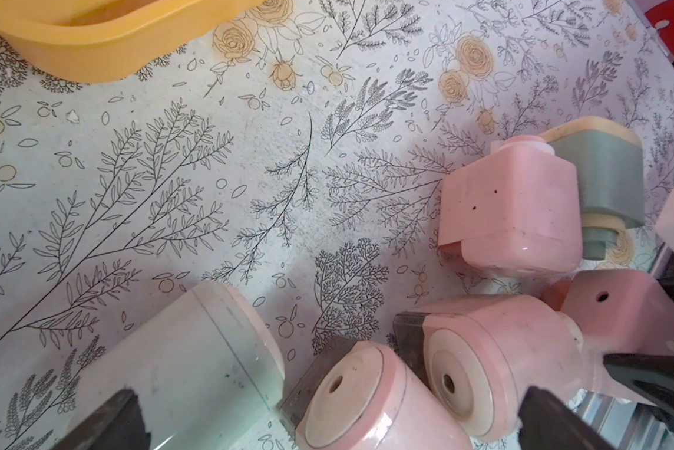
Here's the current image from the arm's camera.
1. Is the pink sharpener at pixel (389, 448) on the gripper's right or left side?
right
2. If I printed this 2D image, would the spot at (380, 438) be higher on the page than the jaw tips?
no
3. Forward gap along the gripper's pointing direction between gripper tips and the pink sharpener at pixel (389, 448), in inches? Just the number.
1.1
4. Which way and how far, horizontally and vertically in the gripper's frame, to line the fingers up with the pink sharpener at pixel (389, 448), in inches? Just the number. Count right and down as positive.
[0.7, 2.6]
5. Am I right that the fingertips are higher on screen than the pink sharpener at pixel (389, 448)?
yes
